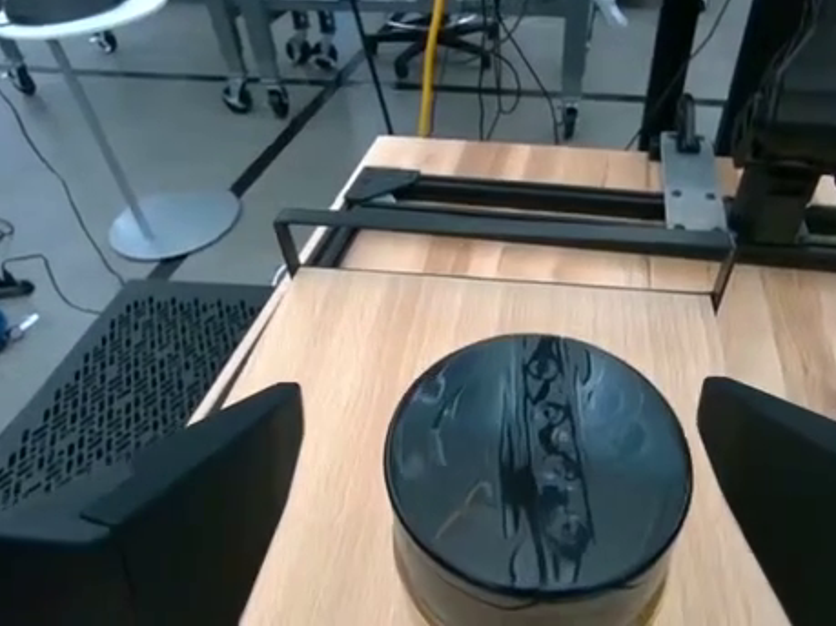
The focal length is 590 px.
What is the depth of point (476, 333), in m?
0.256
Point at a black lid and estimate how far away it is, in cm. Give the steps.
Pixel: (534, 446)
Edge pixels: (385, 465), (689, 465)
Span in the image = 689 - 385 = 304 px
Actual span ≈ 4.2 cm
Distance = focal length * actual span / span in the image = 590 * 4.2 / 304 = 8.2 cm
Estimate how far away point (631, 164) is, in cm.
63.4
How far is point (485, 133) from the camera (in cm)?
221.3
